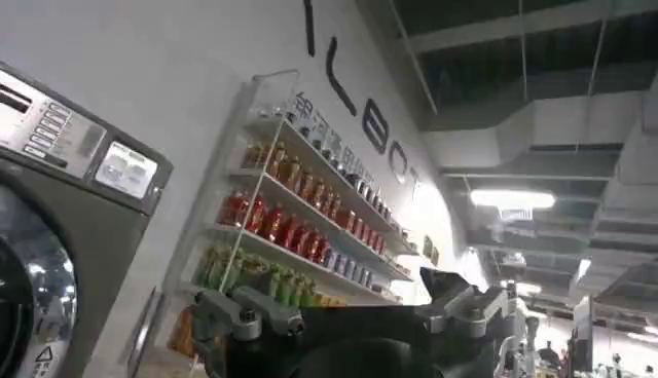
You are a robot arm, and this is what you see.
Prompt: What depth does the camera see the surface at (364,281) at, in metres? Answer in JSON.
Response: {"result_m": 3.10}

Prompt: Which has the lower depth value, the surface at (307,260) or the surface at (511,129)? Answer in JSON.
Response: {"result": "surface at (307,260)"}

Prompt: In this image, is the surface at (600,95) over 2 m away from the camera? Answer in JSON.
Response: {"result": true}

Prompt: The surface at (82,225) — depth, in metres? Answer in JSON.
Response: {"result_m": 0.62}

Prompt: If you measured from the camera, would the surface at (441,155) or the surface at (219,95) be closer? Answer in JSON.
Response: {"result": "surface at (219,95)"}

